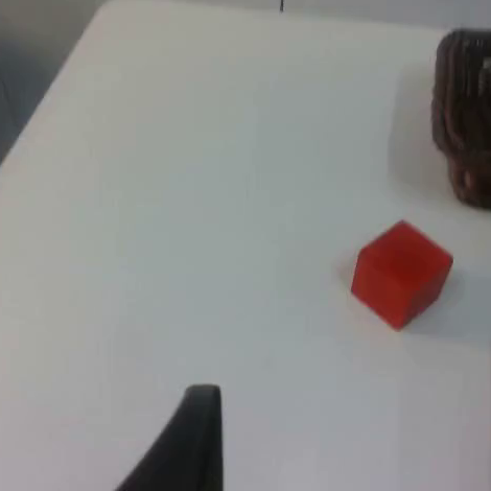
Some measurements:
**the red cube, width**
68 millimeters

